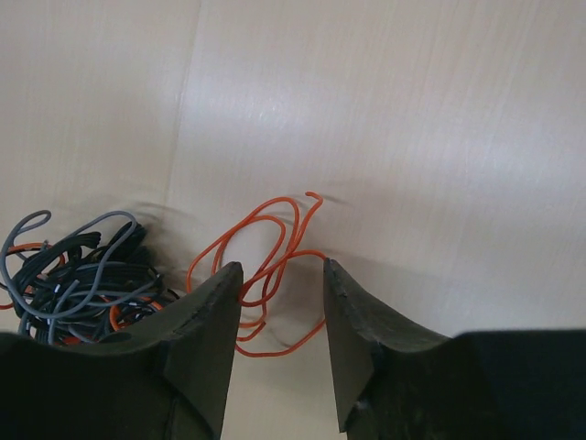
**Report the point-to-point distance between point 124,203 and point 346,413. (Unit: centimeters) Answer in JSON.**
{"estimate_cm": 15.1}

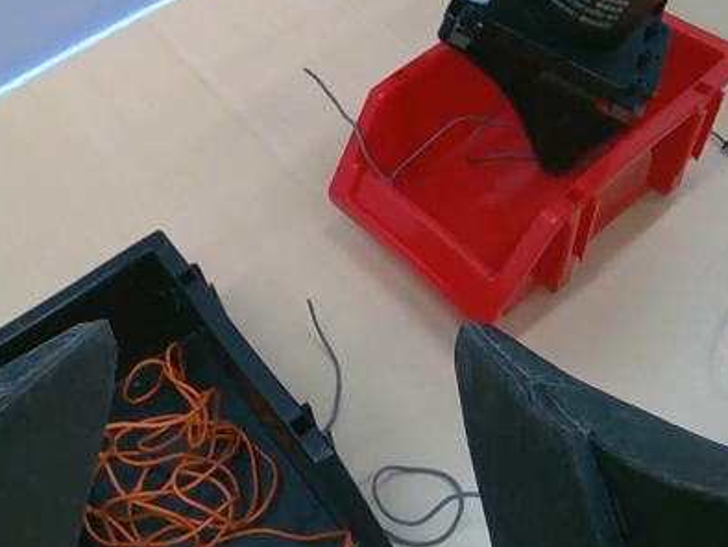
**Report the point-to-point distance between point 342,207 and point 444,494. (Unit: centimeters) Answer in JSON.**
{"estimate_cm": 15.4}

